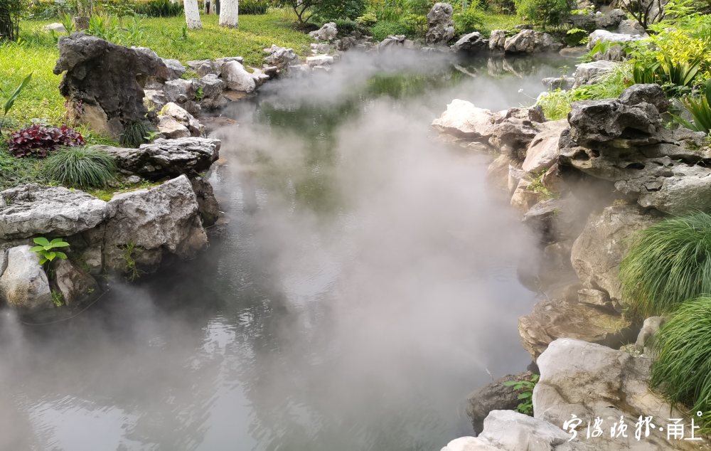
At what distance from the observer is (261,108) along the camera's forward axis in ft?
58.6

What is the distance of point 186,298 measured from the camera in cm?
700

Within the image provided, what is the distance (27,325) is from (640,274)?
7.49 m

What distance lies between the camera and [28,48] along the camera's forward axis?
14.8m

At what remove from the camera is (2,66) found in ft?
39.1

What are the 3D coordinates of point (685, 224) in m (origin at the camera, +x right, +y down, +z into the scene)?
(3.47, -0.01, 4.96)

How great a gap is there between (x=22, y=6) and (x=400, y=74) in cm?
1583

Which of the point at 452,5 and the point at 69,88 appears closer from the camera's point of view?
the point at 69,88

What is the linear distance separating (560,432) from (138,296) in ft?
19.0

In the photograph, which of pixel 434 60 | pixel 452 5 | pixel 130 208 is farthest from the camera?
pixel 452 5

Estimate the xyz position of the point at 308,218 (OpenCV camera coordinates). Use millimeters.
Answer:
(-939, -148, 9359)

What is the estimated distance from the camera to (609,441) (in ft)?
12.3

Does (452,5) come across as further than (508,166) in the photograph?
Yes

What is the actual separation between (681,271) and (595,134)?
2.14 m

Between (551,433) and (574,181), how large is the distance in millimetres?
4481

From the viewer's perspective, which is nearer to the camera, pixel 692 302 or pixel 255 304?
pixel 692 302

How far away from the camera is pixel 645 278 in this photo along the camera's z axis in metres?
4.91

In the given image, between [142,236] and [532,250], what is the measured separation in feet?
20.8

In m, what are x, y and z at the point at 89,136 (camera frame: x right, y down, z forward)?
(-5.14, -1.72, 9.10)

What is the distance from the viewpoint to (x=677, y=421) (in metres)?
3.73

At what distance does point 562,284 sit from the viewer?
6.85 meters

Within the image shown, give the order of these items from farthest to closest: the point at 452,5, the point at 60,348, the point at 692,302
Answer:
the point at 452,5 > the point at 60,348 > the point at 692,302

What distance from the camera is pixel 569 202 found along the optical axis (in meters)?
7.54
